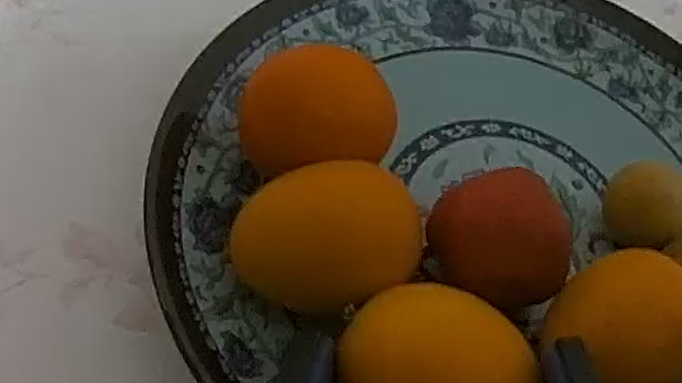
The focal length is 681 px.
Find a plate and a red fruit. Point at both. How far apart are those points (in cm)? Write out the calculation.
Plate: pixel (461, 1), depth ≈ 21.1 cm
Red fruit: pixel (497, 238), depth ≈ 13.6 cm
Difference in the image plane ≈ 6.9 cm
Depth difference = 21.1 - 13.6 = 7.5 cm
Straight-line distance = sqrt(difference in the image plane^2 + depth difference^2) = sqrt(6.9^2 + 7.5^2) = 10.2 cm
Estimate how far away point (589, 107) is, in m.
0.203
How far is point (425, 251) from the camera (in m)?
0.142
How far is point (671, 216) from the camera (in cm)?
15.9
